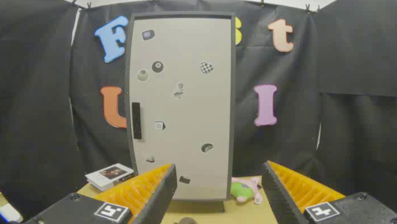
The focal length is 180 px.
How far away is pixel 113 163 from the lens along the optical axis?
1.232m

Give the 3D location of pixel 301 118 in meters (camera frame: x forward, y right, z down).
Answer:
(1.165, 0.721, 0.063)

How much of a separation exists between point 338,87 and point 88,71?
5.739ft

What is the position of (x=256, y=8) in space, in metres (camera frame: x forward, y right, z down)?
(1.114, 0.415, -0.869)

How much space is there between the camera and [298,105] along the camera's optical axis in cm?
115.9

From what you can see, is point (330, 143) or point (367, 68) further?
point (330, 143)

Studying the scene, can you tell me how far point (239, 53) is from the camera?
1154mm

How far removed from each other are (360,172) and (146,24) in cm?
141.2

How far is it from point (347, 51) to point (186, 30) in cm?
99.3

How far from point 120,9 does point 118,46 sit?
0.364 metres

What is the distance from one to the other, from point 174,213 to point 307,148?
104.6 cm

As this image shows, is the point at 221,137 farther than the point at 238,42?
No

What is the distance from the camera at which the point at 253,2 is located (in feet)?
3.635

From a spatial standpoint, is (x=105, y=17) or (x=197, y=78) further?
(x=105, y=17)

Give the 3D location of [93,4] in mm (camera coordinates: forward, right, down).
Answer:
(1181, -980, -1062)

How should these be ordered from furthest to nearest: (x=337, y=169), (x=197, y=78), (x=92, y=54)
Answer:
(x=92, y=54)
(x=337, y=169)
(x=197, y=78)

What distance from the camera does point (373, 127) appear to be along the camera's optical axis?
670mm

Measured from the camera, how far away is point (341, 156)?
0.919 m

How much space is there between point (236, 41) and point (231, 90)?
2.365 feet

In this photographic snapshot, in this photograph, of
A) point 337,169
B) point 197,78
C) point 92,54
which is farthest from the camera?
point 92,54

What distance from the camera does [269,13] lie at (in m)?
1.109

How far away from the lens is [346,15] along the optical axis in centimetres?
72.7

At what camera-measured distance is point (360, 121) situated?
775 mm
